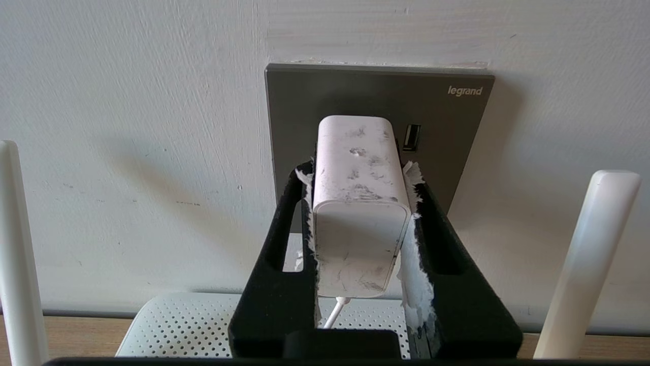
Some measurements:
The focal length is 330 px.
Input: What's the depth of the wall socket near <447, 132> in this frame? In mm, please. Tell me briefly.
Output: 148 mm or so.
Input: From where the camera sits, does the router near <177, 326> lie nearer than the adapter near <358, 203>? (yes/no)
Output: no
Input: Find the depth of point <149, 284>. In mm, please. Tell me briefly.
Output: 230 mm.
Input: Where along the depth axis is point <245, 104>, counting from the camera? In mm, please. Tell me briefly.
Output: Depth: 151 mm.
Input: What is the distance between the camera and point <92, 82>? In mm, please. Tell me briefly.
Output: 146 mm, roughly.
Input: Which would the camera see as farther away: point <586, 131> or point <230, 273>? Tell me briefly.
Output: Looks like point <230, 273>.
